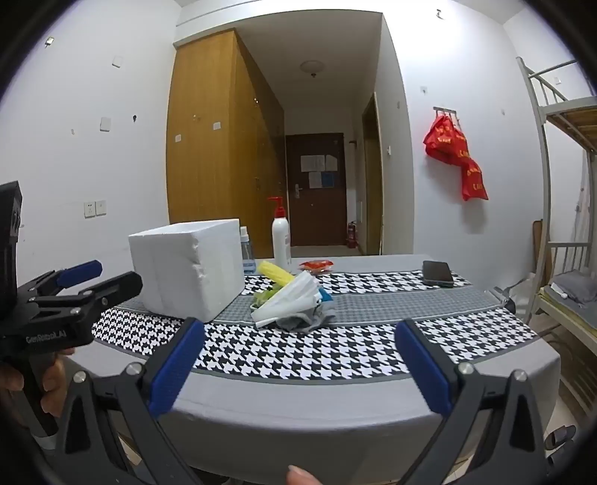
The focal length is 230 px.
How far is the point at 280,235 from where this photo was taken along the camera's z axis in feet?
1.837

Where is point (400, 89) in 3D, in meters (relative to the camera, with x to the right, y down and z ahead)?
(0.730, -1.178, 1.205)

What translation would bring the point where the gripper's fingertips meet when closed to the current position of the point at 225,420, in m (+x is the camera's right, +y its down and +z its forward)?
(-0.075, 0.130, 0.046)

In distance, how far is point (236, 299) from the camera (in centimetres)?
45.7

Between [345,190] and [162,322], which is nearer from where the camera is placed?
[162,322]

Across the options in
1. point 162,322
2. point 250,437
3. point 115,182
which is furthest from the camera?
point 115,182

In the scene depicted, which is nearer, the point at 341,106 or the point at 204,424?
the point at 204,424

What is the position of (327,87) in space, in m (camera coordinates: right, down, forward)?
(0.418, -2.433, 2.670)

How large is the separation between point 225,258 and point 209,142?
1447 millimetres

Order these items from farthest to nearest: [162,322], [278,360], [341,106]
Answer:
1. [341,106]
2. [162,322]
3. [278,360]

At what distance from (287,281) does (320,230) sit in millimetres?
3792

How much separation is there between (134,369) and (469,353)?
0.352 m

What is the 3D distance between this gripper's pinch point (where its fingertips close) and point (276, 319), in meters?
0.228

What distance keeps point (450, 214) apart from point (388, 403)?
1546mm

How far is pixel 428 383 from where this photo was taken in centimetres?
6.9

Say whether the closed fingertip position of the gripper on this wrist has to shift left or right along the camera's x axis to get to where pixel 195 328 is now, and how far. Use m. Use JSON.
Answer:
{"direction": "left", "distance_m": 0.052}

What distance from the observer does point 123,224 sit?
1.150 meters

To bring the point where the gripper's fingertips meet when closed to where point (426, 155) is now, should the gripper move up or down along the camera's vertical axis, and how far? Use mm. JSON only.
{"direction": "up", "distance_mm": 690}

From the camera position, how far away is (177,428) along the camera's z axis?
0.574 feet

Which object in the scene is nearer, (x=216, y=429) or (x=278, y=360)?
(x=216, y=429)

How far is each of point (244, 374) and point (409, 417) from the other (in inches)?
7.68

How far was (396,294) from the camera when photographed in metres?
0.438

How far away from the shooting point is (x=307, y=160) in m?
3.842

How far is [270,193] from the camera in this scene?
278.8cm

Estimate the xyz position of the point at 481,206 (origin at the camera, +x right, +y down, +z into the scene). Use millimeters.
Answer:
(1354, -351, 1266)

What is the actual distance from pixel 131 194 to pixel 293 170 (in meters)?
3.098

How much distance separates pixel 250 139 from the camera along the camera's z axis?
76.77 inches
